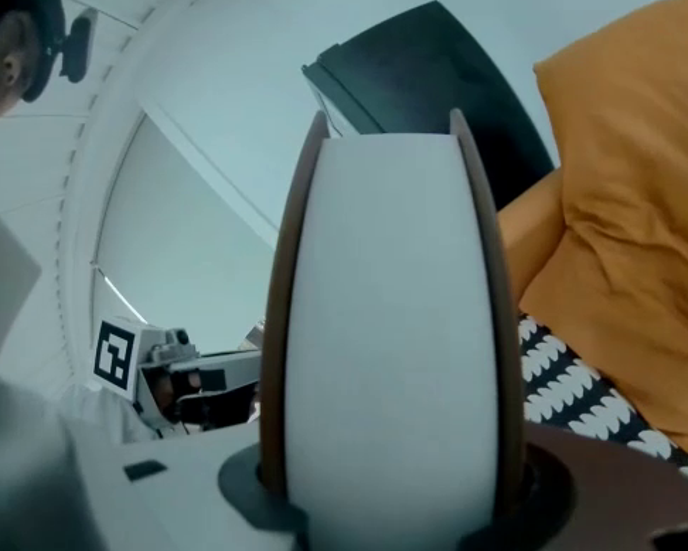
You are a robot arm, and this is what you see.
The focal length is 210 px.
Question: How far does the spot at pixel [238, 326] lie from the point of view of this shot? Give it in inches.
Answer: Roughly 62 in.

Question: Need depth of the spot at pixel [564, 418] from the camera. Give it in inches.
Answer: It's roughly 6 in from the lens.

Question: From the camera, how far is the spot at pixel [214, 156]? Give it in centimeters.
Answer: Around 108 cm.

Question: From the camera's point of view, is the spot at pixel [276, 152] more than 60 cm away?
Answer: Yes

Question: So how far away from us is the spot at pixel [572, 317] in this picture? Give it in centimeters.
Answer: 19 cm or so.

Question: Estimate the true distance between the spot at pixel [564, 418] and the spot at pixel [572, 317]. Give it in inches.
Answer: Somewhere around 6 in.

